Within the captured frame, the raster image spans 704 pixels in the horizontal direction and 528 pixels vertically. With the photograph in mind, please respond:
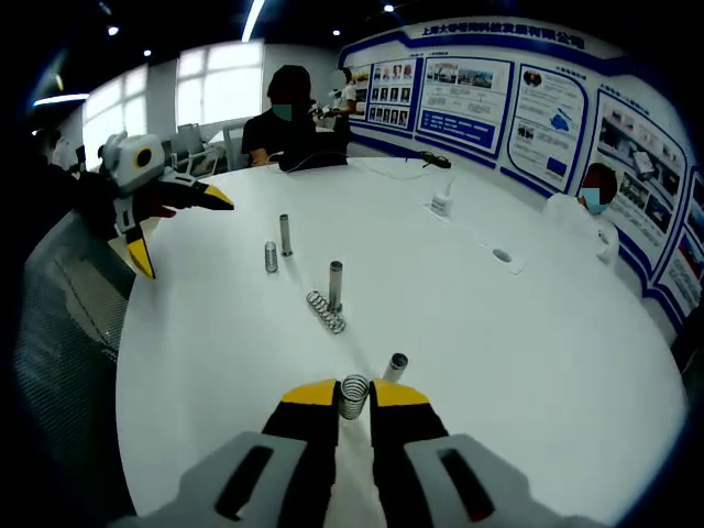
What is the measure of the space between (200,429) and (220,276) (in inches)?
7.46

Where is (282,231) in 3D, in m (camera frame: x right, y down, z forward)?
(-0.093, -0.051, 0.281)

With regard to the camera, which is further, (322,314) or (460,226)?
(460,226)

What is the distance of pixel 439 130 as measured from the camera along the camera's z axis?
2.143 meters

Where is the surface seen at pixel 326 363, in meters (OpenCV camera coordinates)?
(-0.026, 0.080, 0.189)

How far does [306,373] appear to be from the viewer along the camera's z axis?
180 mm

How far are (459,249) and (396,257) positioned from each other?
0.125m

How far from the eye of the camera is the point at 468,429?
14.4cm

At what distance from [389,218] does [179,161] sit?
12.778 ft

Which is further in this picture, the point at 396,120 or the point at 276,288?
the point at 396,120

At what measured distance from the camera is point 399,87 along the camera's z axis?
2.335 m

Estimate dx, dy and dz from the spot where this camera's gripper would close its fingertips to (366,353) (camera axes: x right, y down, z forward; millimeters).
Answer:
(6, 13, 76)

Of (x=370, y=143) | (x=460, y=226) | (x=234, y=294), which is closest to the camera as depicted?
(x=234, y=294)

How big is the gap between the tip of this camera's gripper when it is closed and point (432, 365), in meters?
0.100

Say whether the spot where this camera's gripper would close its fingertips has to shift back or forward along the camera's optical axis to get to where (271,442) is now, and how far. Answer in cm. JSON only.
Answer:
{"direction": "back", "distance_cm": 7.6}

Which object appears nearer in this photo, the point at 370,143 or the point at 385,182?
the point at 385,182

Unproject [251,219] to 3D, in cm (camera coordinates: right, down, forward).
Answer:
(-18.7, -9.3, 37.8)

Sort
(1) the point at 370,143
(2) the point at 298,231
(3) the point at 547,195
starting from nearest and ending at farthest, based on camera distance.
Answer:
(2) the point at 298,231
(3) the point at 547,195
(1) the point at 370,143

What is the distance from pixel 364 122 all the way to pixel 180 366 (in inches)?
159.52

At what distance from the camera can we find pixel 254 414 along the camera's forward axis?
0.143 metres

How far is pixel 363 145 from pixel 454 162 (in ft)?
6.370

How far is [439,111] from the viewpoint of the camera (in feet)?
6.640

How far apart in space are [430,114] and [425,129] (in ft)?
0.677

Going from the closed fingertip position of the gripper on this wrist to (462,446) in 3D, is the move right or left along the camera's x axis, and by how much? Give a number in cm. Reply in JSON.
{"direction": "right", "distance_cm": 2.6}

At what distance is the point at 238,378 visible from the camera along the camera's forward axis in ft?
0.539

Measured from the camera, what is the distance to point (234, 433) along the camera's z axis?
127 millimetres

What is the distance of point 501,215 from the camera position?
54.3 cm
